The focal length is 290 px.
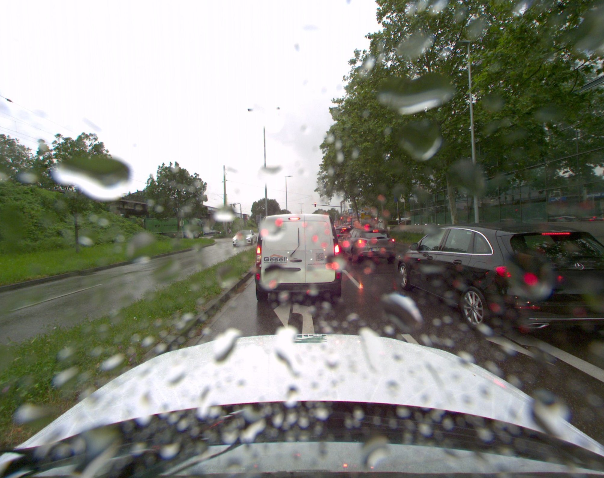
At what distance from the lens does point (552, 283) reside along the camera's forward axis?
3624 mm

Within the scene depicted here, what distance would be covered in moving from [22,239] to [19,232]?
0.53 m

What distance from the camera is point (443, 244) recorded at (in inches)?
206

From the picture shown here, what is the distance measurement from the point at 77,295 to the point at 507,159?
1943cm

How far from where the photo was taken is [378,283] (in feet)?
37.4

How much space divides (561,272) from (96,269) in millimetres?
16110

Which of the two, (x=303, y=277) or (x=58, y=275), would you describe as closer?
(x=303, y=277)

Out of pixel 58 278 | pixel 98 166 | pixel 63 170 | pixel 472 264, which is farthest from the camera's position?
pixel 98 166

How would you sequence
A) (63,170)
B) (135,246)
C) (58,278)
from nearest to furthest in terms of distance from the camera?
(58,278) → (63,170) → (135,246)

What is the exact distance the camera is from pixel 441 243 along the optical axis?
5.26m

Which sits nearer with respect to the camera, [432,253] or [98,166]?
[432,253]

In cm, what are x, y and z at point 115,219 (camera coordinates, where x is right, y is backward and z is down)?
(-2080, -3214, -219)

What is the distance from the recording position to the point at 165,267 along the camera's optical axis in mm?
13085

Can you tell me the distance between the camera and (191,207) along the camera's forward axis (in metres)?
31.5

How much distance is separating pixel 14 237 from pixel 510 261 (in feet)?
83.0

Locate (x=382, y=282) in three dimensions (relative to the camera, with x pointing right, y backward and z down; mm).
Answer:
(3123, -11415, 1643)

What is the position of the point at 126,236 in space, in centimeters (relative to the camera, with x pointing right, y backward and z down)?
(-1714, -2824, -31)

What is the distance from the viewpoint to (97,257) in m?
16.9

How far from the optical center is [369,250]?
37.6 feet

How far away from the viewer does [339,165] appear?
33.6 meters

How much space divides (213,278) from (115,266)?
1041 cm

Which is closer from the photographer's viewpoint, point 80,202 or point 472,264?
point 472,264

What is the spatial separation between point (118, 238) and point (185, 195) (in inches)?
325
